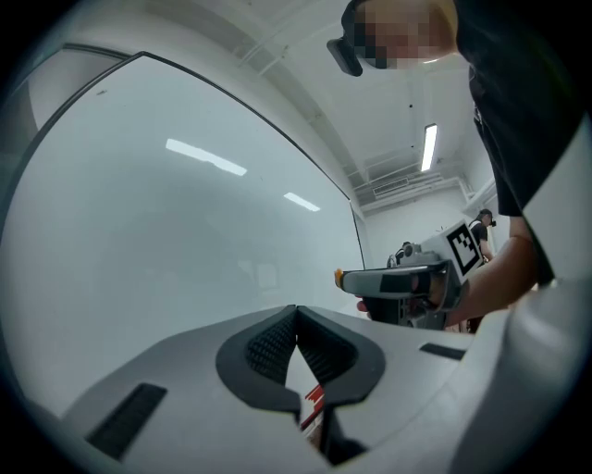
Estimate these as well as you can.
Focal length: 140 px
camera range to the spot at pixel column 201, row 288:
16.3 cm.
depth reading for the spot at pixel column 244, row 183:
26.2 cm.
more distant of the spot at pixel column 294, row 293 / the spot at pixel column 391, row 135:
The spot at pixel column 391, row 135.
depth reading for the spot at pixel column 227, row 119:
24.9 cm.
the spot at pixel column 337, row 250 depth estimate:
55.2 cm.
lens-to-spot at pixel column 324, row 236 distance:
48.7 cm.
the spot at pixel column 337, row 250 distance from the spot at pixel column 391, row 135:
288.6 cm.
